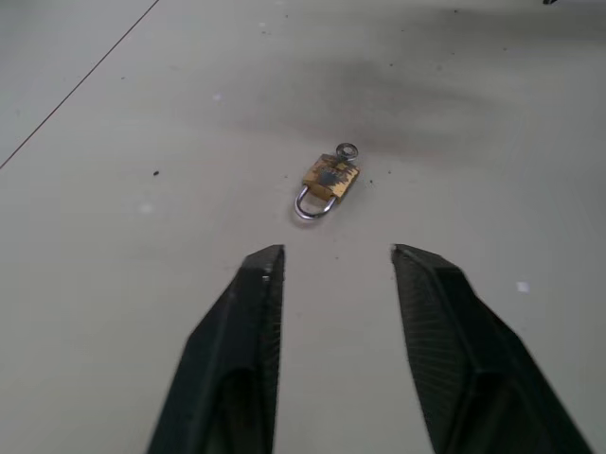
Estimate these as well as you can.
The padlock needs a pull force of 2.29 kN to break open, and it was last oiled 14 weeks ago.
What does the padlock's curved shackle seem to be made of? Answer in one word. Metal
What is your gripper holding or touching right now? Your gripper is open and isn't holding or touching anything.
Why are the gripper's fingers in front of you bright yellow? They aren't yellow; they're black.
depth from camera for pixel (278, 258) Depth: 3.3 inches.
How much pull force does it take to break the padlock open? 2.29 kN
